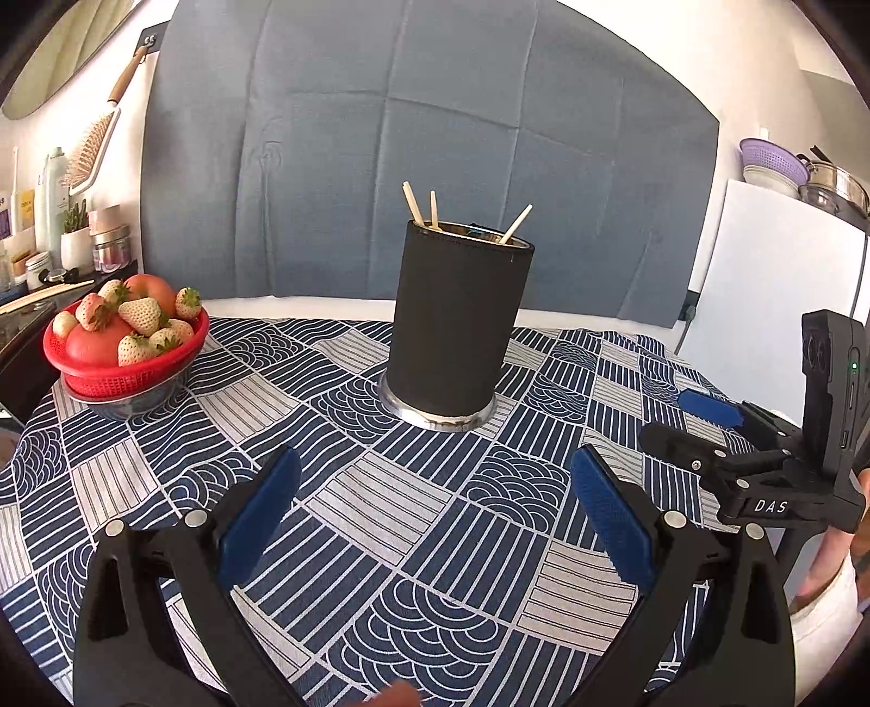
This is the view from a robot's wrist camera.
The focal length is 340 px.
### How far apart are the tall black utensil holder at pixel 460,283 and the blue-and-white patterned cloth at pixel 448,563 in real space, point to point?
18.5 centimeters

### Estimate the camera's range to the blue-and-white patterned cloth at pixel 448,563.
17.3 centimeters

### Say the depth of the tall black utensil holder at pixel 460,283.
23.2 centimeters

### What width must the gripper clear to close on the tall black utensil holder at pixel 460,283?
9.7 centimeters

